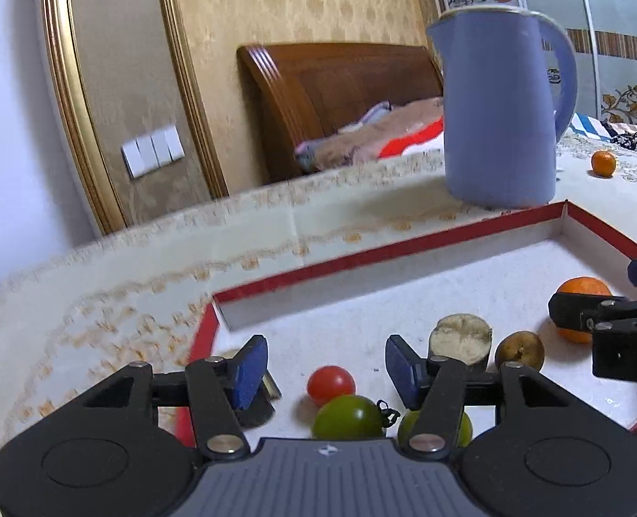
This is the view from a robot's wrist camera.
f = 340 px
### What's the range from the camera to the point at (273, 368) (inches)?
Approx. 8.3 inches

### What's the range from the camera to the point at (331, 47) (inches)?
Approx. 51.9 inches

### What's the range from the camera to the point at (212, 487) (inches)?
Approx. 1.9 inches

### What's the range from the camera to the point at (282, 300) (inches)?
Approx. 9.8 inches

